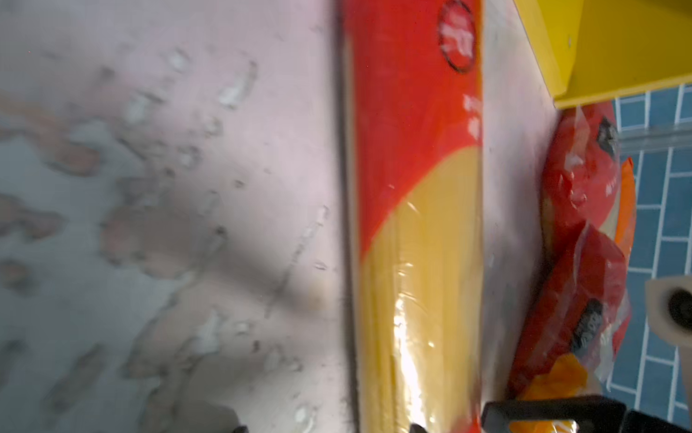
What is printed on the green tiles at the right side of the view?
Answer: The tiles at the right are blue rather than green, and no print can be made out on them.
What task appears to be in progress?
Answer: A gripper appears to be picking up or setting down a long pack of what looks like dry pasta.
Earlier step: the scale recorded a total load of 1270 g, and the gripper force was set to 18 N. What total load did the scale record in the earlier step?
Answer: The scale recorded a total load of 1270 g.
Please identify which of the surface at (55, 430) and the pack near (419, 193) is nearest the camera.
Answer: The nearer one is the surface at (55, 430).
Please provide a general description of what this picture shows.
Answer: The picture shows a long red and clear pack of what looks like spaghetti lying on a pale, mottled surface, with other red packs, part of a yellow object and a blue tiled wall to the right.
